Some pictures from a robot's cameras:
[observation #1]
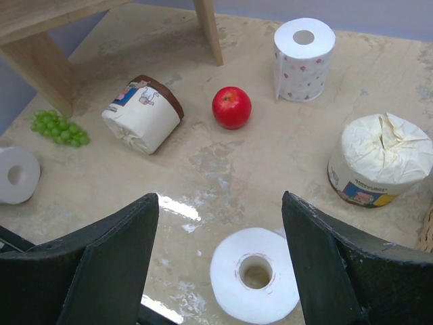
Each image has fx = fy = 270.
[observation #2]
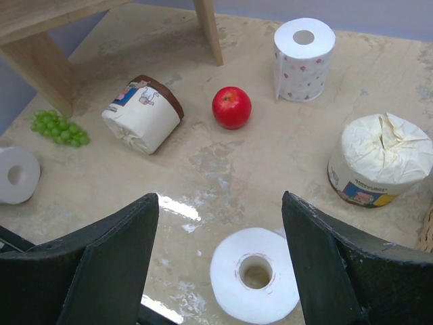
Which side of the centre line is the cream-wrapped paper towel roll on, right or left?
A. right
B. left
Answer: B
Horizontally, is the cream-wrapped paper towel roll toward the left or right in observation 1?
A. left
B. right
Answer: A
